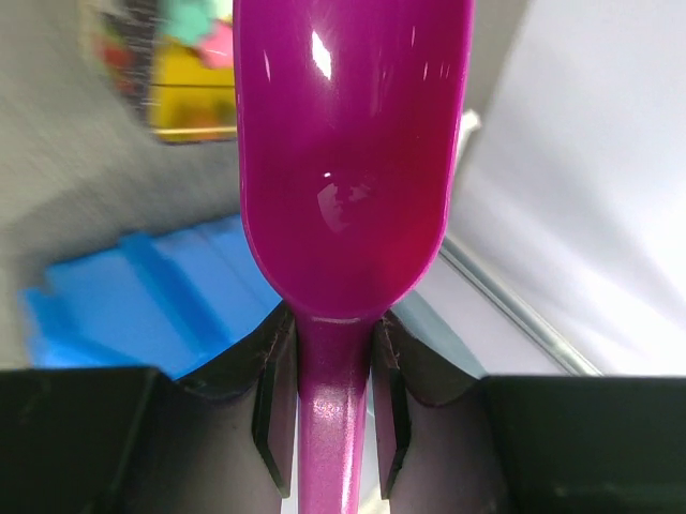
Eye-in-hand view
By my estimate, the point at column 221, row 76 is 0.221 m from the camera.
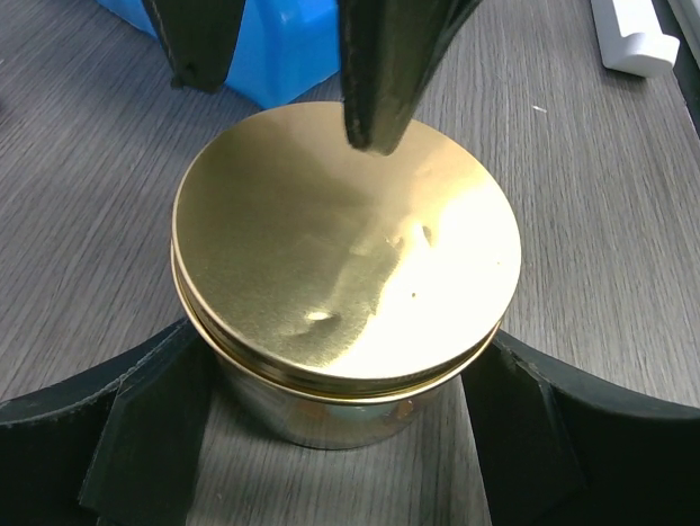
By my estimate, the point at column 646, row 424 is 0.053 m from the camera.
